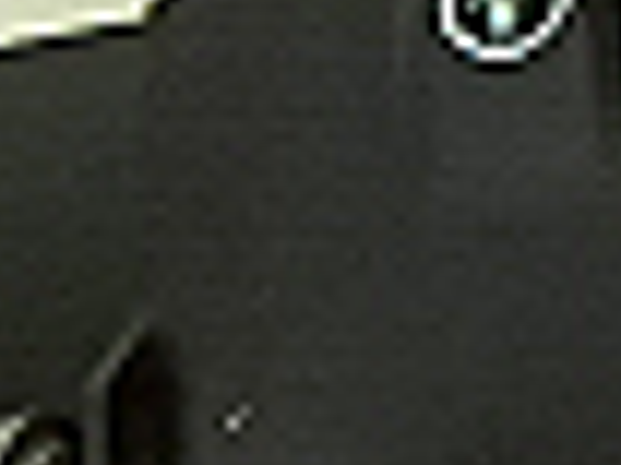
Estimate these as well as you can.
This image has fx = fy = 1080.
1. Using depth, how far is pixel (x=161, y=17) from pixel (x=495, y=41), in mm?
164 millimetres.
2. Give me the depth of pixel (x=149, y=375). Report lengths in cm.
45.7 centimetres.
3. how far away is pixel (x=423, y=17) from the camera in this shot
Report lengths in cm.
50.2 centimetres.
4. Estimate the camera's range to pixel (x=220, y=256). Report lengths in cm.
48.1 centimetres.
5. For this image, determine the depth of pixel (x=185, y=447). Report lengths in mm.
447 millimetres.
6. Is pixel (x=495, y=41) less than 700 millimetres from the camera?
Yes.
